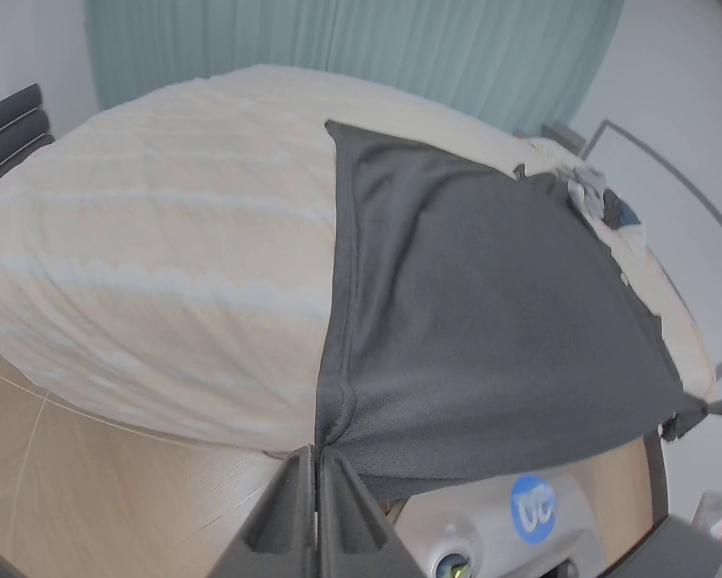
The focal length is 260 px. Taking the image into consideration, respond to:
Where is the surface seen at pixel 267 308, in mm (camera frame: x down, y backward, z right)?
(11, -143, -55)

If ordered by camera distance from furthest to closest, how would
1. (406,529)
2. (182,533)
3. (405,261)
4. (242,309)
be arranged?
(182,533)
(406,529)
(405,261)
(242,309)

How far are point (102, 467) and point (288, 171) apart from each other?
2.047ft

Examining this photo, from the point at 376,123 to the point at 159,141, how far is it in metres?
0.355

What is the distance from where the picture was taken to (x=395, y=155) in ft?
0.936

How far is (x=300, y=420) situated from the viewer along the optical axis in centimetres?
21.5

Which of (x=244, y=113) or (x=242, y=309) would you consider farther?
(x=244, y=113)

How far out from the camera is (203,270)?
0.449 ft

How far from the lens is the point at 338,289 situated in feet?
0.512

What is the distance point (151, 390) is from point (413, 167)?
338 mm

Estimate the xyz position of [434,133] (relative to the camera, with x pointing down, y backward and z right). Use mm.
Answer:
(-332, -510, 164)

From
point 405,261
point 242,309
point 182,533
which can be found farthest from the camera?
point 182,533

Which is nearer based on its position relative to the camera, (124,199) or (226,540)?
(124,199)

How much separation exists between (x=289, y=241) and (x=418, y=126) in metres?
0.503

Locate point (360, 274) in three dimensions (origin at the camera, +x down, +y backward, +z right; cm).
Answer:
(-0.9, -15.7, -0.1)

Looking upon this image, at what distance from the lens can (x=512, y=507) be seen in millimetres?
236

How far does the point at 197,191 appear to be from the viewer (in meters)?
0.172

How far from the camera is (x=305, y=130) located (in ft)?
1.025

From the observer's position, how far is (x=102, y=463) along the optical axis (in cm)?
26.8

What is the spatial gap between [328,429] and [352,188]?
0.610 ft

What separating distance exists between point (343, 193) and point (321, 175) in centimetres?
4.1

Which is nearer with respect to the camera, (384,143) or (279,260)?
(279,260)

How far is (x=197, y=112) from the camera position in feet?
0.996
